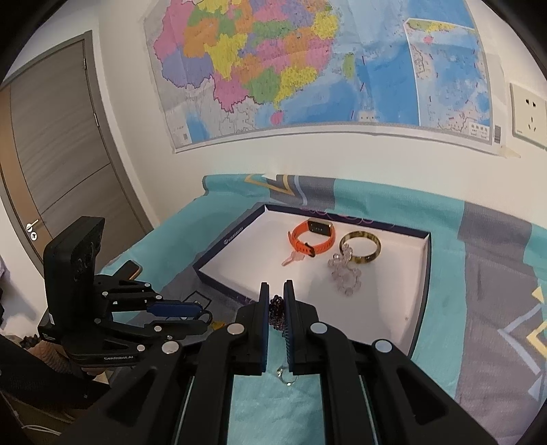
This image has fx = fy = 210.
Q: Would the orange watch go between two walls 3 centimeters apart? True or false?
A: false
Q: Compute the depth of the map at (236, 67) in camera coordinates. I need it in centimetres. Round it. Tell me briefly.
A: Depth: 35 centimeters.
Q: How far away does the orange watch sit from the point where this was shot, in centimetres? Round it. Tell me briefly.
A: 33 centimeters or so.
